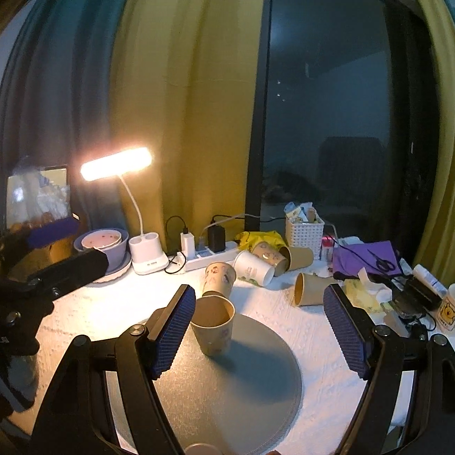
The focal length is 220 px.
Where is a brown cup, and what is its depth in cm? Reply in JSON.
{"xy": [309, 289], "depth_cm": 40.4}
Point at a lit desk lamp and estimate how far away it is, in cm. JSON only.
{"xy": [116, 164], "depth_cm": 34.6}
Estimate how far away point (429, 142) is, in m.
0.744
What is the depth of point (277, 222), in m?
0.721
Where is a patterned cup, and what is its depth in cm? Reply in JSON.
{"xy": [219, 278], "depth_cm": 42.7}
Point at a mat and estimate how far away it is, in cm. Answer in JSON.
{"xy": [241, 392], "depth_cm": 24.1}
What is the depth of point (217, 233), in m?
0.589
